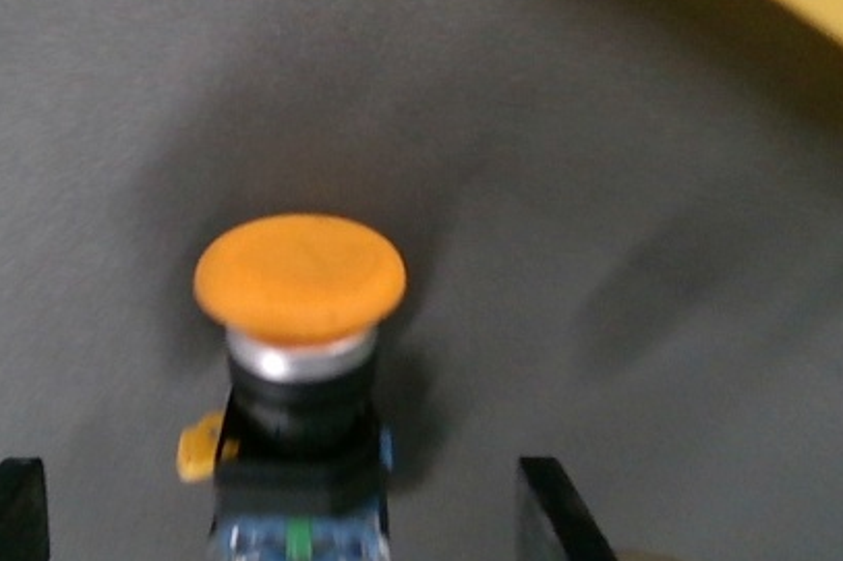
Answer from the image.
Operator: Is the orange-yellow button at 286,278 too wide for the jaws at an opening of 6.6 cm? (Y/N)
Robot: N
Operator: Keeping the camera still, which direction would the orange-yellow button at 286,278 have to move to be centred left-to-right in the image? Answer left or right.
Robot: right
